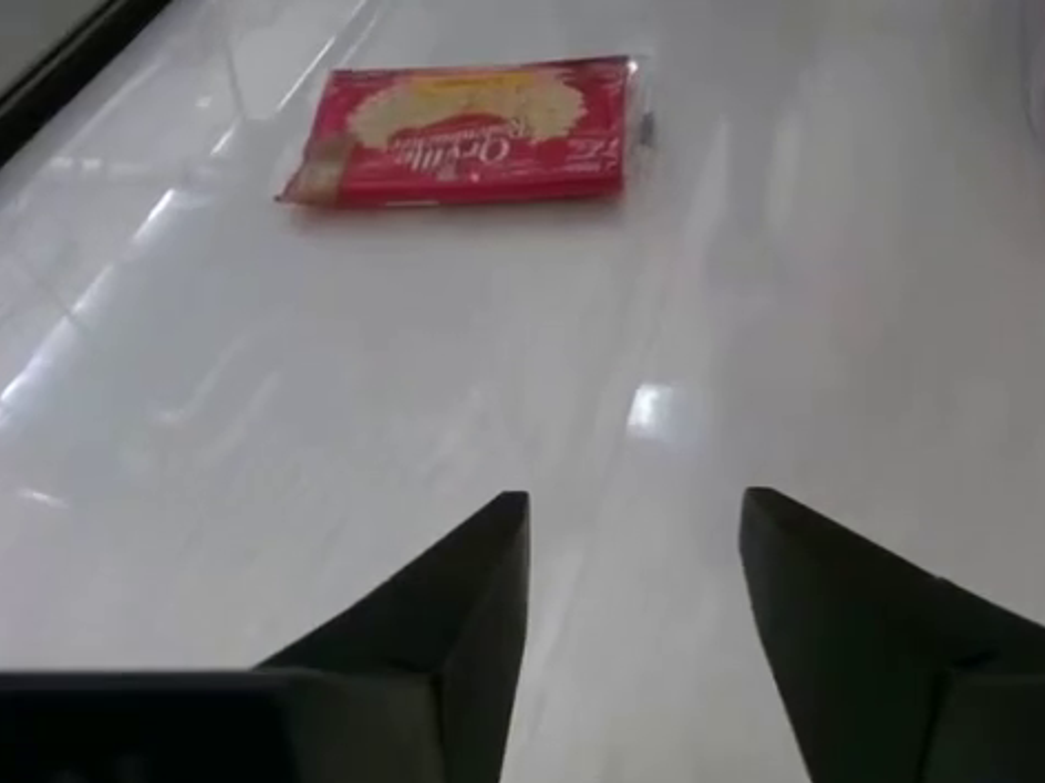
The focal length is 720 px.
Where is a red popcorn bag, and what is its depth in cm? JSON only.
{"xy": [472, 133], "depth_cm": 33.7}
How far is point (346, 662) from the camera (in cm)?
5.9
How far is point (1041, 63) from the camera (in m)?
0.312
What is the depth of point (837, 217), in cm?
30.3
